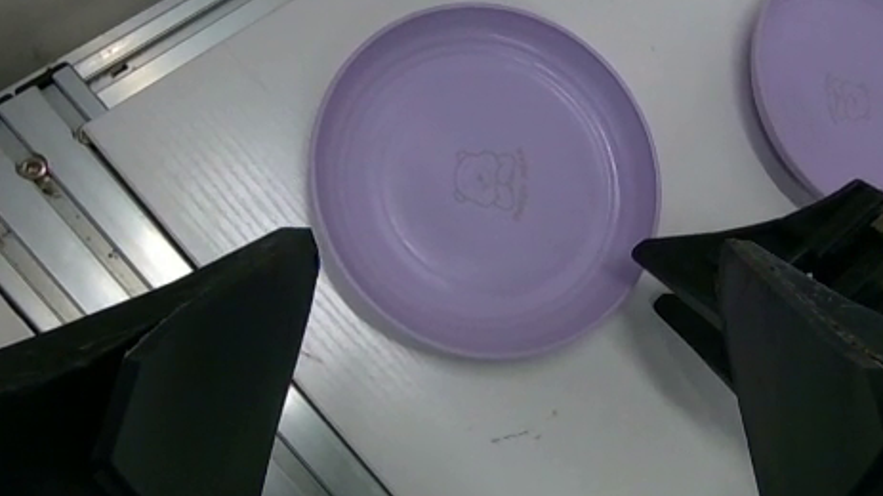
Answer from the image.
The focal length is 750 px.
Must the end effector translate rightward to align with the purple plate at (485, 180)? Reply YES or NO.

NO

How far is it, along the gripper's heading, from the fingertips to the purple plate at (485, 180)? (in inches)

7.3

